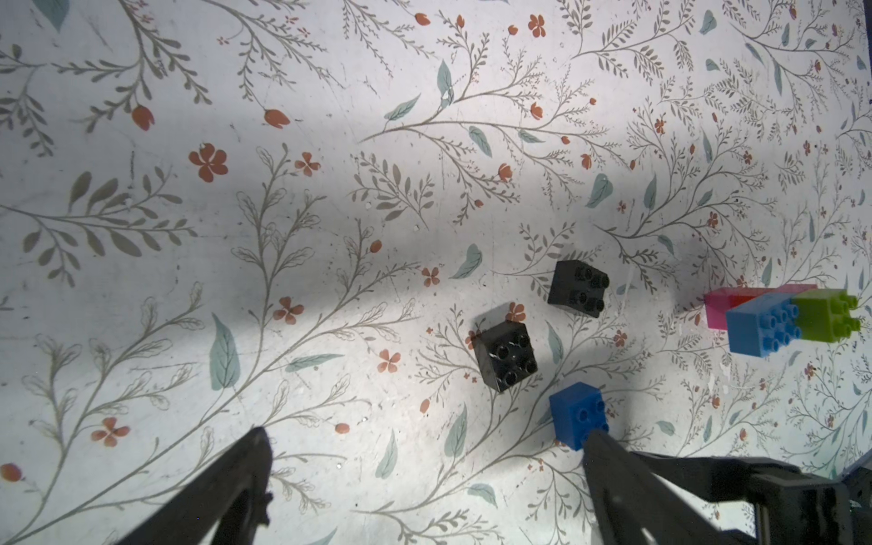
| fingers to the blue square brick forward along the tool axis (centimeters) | 8.1 |
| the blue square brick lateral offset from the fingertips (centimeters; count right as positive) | 9.6 |
